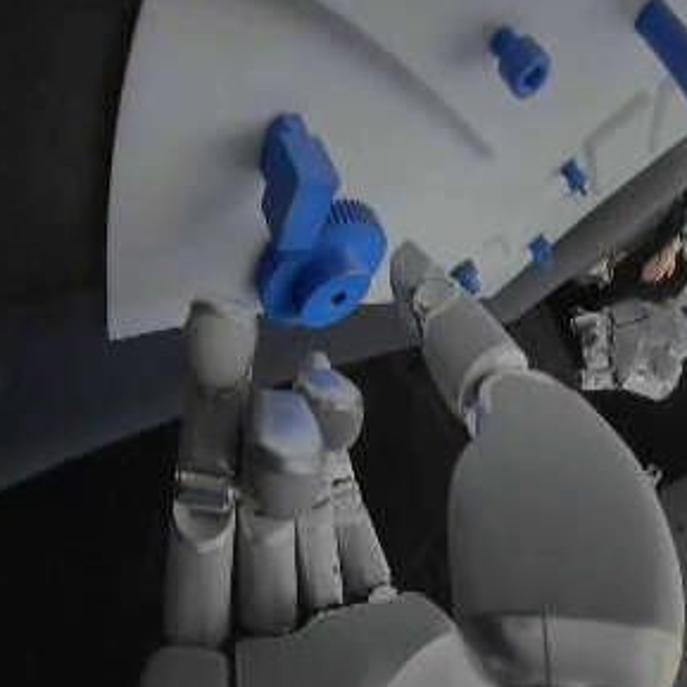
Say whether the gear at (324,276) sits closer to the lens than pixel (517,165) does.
yep
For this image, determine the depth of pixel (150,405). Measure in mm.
about 175 mm
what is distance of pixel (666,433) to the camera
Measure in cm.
about 171.1 cm
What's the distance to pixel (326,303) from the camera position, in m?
about 0.137 m
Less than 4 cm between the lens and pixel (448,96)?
nope
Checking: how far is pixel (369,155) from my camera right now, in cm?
about 11.3 cm
